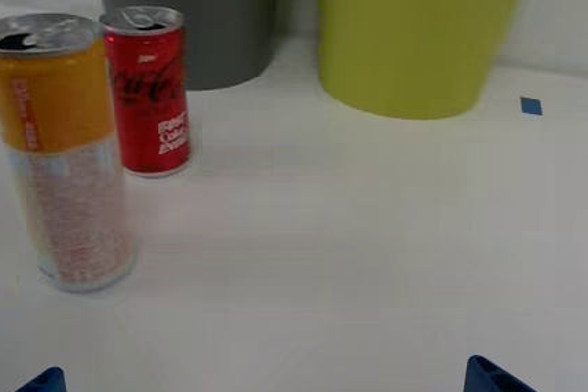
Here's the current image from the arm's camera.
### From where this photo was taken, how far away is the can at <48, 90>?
Estimated at 0.220 meters.

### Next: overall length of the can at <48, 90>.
I'd say 0.139 meters.

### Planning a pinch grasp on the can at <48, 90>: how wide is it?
Close to 0.047 meters.

